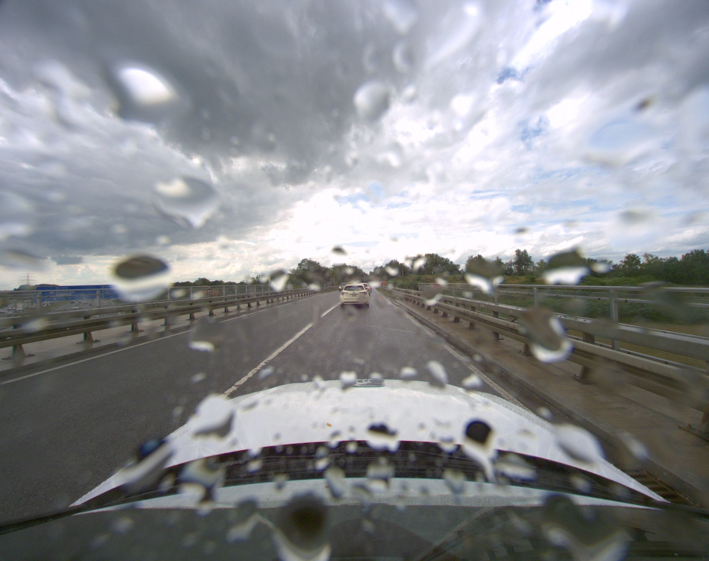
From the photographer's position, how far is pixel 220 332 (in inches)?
329

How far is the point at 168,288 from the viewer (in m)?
13.9

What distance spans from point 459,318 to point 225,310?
1110 cm

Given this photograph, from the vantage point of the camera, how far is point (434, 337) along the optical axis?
6.87 metres

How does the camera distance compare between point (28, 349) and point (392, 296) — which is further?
point (392, 296)

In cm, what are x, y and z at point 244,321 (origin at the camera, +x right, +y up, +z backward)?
(-449, -166, -1038)

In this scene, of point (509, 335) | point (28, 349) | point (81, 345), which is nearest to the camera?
point (509, 335)

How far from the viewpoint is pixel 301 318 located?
445 inches

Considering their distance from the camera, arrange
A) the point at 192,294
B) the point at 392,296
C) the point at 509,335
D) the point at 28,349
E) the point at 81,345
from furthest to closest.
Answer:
the point at 392,296
the point at 192,294
the point at 81,345
the point at 28,349
the point at 509,335

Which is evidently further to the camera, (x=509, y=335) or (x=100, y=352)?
(x=100, y=352)

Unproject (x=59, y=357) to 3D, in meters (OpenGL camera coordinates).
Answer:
(-6.10, -1.56, -5.39)

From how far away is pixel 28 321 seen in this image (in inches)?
218

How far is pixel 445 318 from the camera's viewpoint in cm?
986

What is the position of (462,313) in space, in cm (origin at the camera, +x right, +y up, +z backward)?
(302, -101, -782)

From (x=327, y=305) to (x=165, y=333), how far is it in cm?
1043

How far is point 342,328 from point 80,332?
6.53 meters

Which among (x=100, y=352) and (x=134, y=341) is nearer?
(x=100, y=352)

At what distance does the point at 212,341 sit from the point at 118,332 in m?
3.66

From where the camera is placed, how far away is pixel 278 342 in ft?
22.6

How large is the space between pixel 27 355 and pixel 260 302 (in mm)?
14579

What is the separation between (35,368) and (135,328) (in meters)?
3.29

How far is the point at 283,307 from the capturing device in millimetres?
16529

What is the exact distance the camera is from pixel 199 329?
8.78 meters
